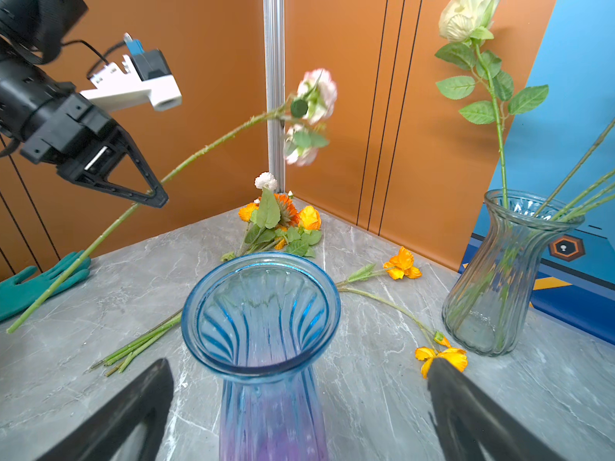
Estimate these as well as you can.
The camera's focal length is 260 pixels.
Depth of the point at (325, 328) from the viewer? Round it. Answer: 16 centimetres
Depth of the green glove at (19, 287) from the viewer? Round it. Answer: 45 centimetres
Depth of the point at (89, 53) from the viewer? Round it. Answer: 49 centimetres
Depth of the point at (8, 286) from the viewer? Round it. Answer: 46 centimetres
